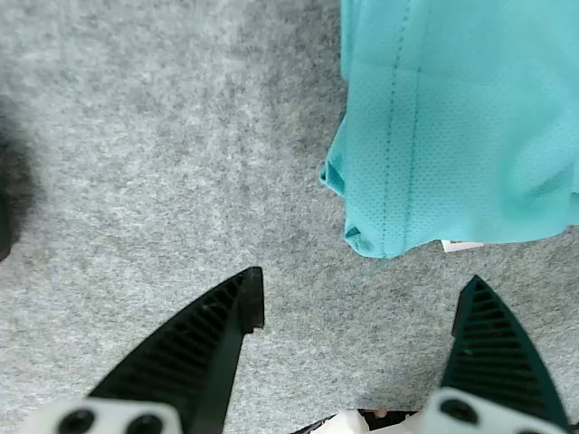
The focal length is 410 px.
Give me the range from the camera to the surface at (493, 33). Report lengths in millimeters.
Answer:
~108 millimeters
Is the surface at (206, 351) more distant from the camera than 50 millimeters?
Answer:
yes
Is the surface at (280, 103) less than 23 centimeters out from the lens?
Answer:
yes
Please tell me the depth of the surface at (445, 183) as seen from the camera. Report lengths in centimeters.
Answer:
~11.9 centimeters
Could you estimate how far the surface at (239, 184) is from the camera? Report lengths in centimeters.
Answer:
~15.2 centimeters
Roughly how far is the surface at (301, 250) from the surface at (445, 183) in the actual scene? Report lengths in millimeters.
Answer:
~72 millimeters
